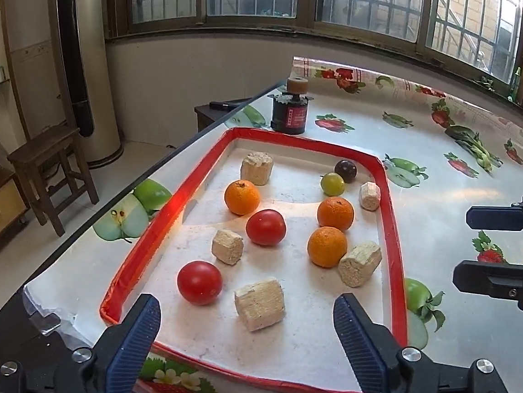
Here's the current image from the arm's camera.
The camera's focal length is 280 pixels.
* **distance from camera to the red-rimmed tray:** 25 centimetres
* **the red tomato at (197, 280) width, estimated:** 3 centimetres
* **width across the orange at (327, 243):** 3 centimetres
